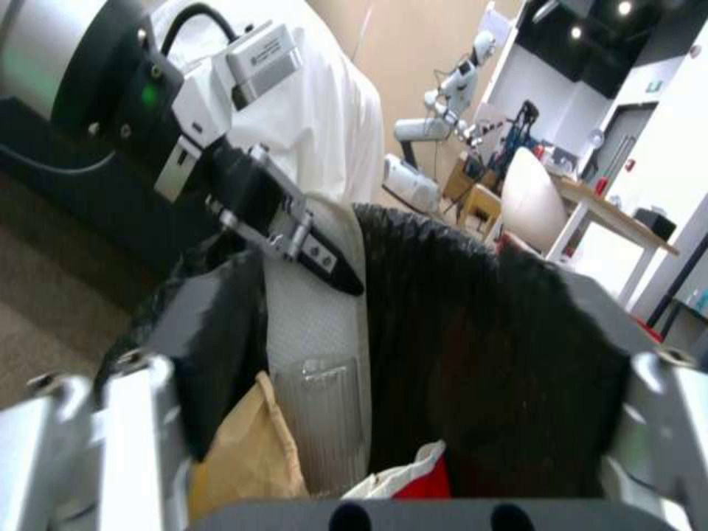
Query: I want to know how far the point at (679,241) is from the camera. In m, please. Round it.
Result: 2.82
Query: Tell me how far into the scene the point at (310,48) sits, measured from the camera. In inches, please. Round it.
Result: 19
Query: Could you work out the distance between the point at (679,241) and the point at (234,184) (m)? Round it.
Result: 3.71
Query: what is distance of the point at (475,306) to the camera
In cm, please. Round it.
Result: 24
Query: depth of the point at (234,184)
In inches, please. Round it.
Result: 8
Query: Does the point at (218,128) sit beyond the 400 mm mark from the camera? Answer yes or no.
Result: No
